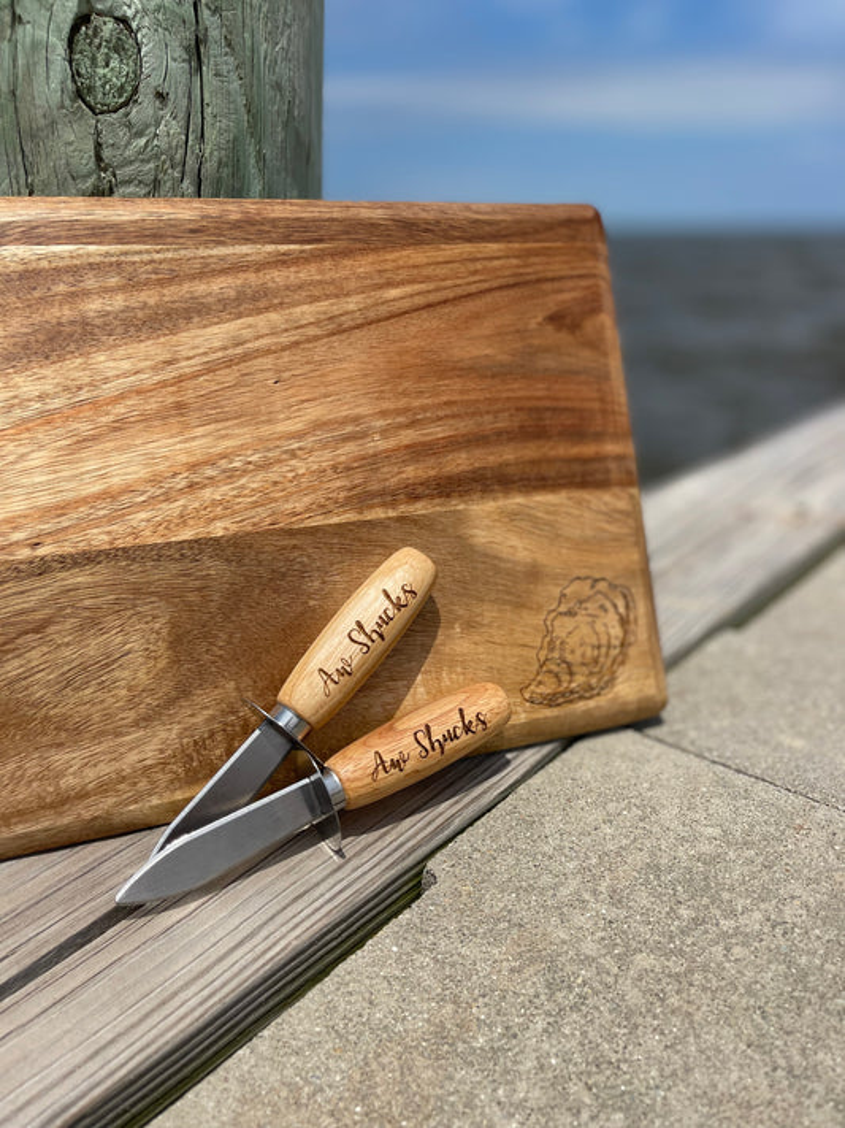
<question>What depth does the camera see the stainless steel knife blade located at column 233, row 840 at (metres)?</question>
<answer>0.479</answer>
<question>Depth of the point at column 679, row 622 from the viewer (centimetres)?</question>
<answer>75.4</answer>
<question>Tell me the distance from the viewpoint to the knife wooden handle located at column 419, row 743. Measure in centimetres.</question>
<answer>51.0</answer>
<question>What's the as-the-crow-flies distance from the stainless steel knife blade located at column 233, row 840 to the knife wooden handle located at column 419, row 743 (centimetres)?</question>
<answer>7.4</answer>
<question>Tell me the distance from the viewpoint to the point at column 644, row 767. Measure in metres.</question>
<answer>0.577</answer>
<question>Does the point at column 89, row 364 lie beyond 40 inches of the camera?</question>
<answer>No</answer>
